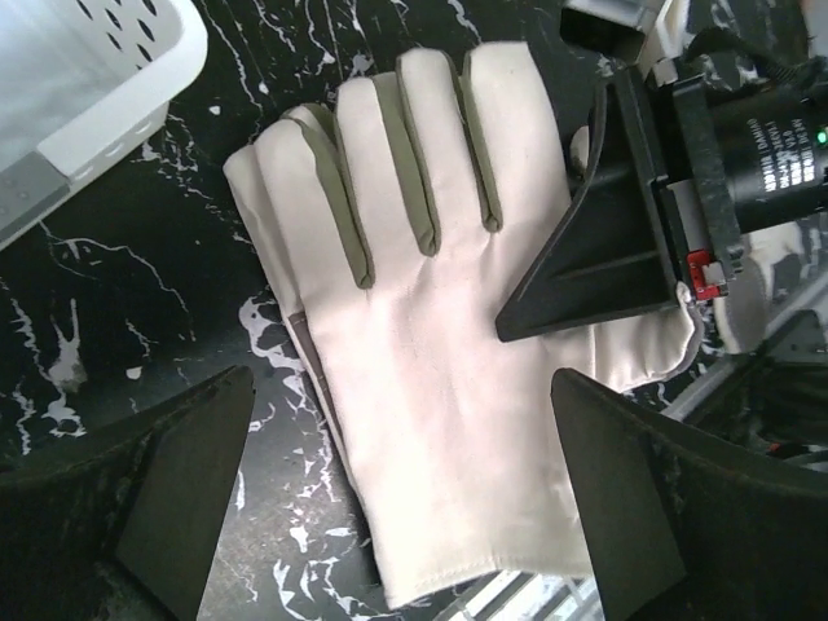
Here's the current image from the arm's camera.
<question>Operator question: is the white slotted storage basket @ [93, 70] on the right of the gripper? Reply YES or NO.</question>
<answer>NO</answer>
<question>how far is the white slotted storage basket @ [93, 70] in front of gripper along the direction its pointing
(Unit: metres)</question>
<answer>approx. 0.135 metres</answer>
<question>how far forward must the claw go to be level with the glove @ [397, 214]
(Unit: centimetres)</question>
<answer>approx. 9.5 centimetres</answer>
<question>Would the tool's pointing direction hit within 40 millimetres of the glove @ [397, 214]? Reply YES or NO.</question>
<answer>YES</answer>
